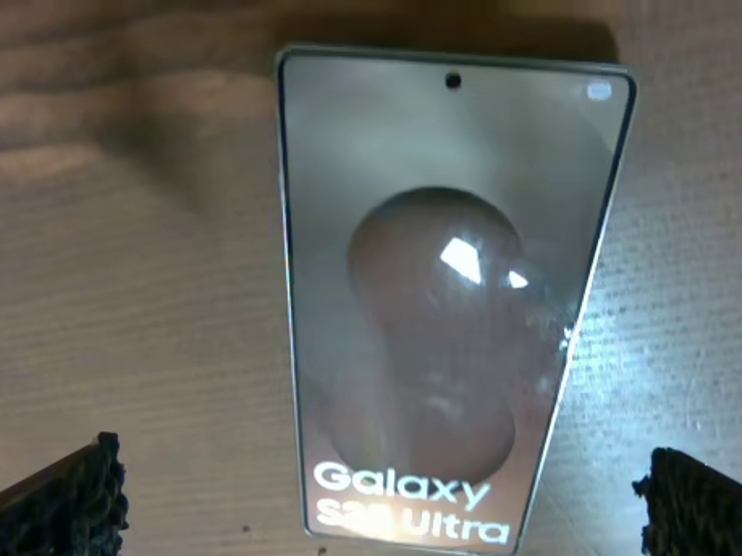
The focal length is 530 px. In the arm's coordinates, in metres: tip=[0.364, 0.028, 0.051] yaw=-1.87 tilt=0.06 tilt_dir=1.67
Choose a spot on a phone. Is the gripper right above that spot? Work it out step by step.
Phone: at (443, 324)
Where the gripper would land: (405, 322)
Error right in the image: about 0.010 m
Error up in the image: about 0.000 m
Image right, in the arm's axes = (cos(yaw), sin(yaw)) = (cos(-1.87), sin(-1.87)) = (-0.295, -0.956)
Image up, in the arm's axes = (-sin(yaw), cos(yaw)) = (0.956, -0.295)
Move = error right * image right + error up * image up = 0.010 * (-0.295, -0.956) + 0.000 * (0.956, -0.295) = (-0.003, -0.010) m
Target = tip + move = (0.364, 0.028) + (-0.003, -0.010) = (0.361, 0.018) m
Length of the move = sqrt((-0.003)^2 + (-0.010)^2) = 0.010 m
Lined up (within 0.02 m)? 0.010 < 0.02, so yes
